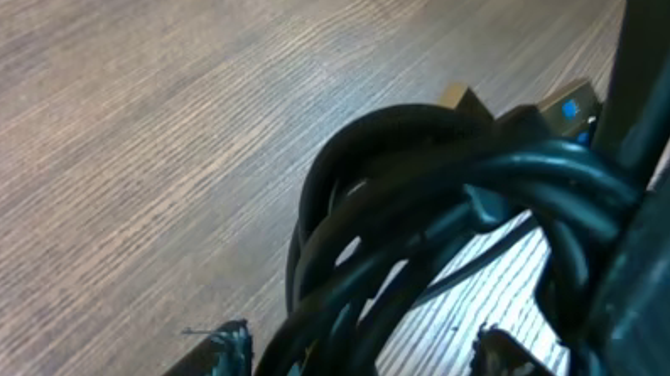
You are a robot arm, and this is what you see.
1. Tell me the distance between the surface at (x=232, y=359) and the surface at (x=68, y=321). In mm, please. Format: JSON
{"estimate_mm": 208}
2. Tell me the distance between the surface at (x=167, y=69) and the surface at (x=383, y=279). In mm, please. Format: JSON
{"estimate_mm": 249}
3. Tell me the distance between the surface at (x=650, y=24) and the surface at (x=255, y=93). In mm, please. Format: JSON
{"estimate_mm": 258}
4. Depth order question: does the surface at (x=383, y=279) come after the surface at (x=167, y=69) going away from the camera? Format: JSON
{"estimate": false}
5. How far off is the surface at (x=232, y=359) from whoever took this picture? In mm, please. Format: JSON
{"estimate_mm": 82}
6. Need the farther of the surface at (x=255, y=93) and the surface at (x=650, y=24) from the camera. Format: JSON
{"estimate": "surface at (x=255, y=93)"}
